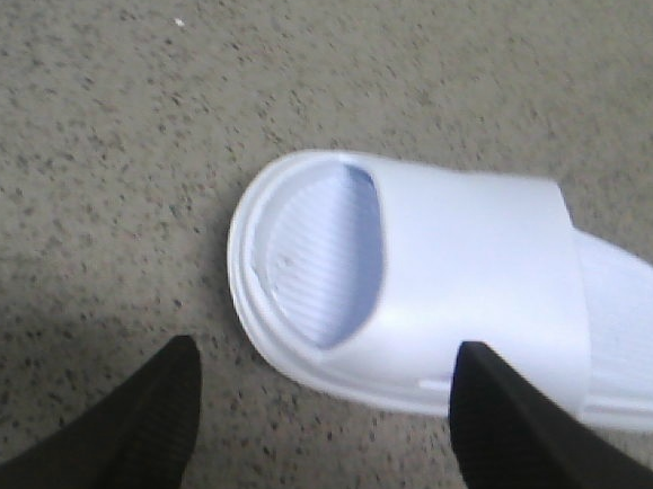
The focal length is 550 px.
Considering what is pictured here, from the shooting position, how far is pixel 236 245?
181 mm

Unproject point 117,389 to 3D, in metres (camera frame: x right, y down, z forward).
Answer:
(-0.033, 0.023, 0.090)

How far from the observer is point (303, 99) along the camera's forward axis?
0.837ft

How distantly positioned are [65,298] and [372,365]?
0.331 ft

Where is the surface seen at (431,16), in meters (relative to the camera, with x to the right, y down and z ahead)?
(0.061, -0.134, 0.321)

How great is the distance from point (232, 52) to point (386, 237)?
0.119m

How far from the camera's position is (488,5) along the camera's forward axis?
35.1 cm

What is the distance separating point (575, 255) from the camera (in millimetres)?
202

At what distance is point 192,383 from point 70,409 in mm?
88

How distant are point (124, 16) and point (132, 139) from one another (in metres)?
0.059

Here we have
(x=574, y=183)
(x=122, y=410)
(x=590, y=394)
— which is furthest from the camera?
(x=574, y=183)

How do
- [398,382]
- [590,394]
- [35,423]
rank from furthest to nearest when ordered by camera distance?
[590,394] > [398,382] > [35,423]

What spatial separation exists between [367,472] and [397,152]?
14.4 cm

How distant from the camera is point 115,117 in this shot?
8.31 inches

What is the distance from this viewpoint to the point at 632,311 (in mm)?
263

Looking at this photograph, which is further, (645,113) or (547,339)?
(645,113)

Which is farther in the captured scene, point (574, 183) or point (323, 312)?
point (574, 183)

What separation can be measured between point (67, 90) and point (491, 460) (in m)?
0.191

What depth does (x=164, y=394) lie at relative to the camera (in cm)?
8.9

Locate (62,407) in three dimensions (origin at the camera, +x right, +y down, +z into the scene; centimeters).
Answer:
(-7.8, 4.8, 17.0)

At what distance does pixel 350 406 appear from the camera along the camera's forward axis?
0.210 metres

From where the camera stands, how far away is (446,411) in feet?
0.701

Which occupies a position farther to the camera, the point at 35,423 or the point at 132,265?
the point at 132,265
